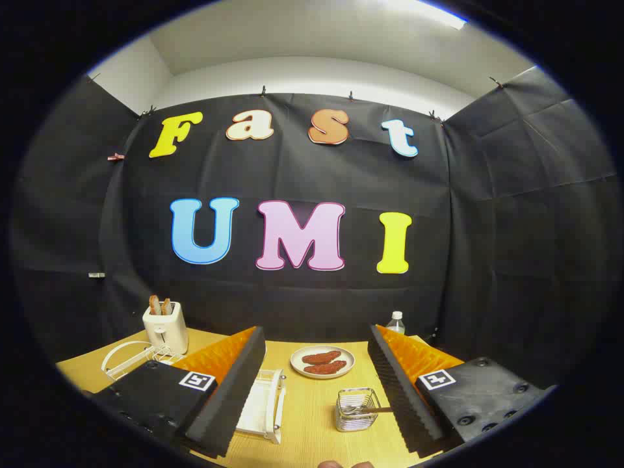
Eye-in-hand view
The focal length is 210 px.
Input: The round plate seen at (322,361) — depth (millimeters)? Roughly is fine.
Output: 526 millimetres
Input: The white toaster seen at (165,327) — depth (millimeters)? Roughly is fine.
Output: 454 millimetres
Input: Pixel (290,130) — depth (millimeters)? Roughly is fine.
Output: 832 millimetres
Input: Pixel (210,335) — depth (millimeters)? Roughly is fine.
Output: 665 millimetres
